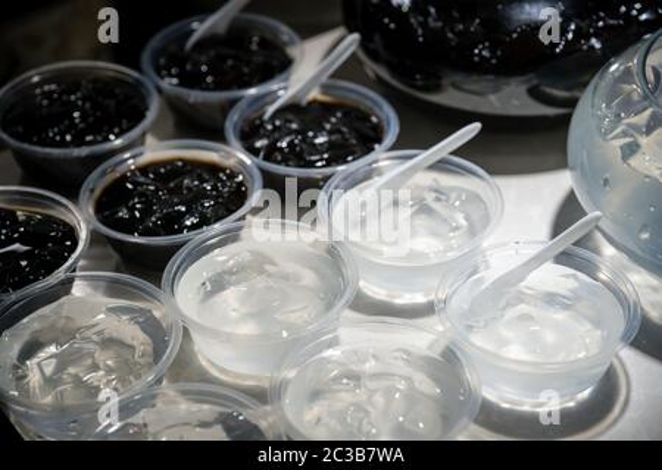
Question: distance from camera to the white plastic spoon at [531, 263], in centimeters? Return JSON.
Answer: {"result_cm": 80.1}

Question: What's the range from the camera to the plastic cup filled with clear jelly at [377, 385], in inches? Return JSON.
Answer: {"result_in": 30.6}

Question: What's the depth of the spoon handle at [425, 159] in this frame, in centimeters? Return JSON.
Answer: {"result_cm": 87.0}

